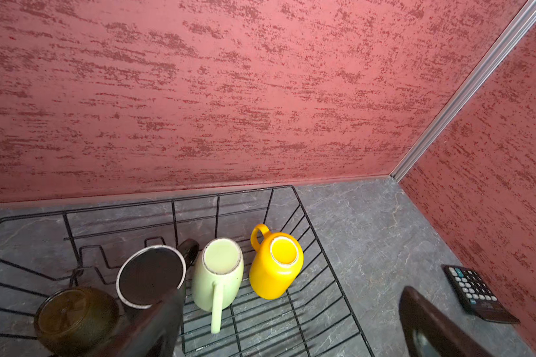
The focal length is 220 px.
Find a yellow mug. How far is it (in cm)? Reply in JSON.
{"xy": [278, 262], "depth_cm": 36.0}
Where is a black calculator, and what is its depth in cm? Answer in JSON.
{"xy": [479, 300], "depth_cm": 56.6}
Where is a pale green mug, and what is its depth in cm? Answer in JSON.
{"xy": [219, 265], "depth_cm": 32.1}
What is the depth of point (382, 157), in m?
0.806
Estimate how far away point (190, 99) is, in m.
0.409
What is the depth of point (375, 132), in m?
0.683
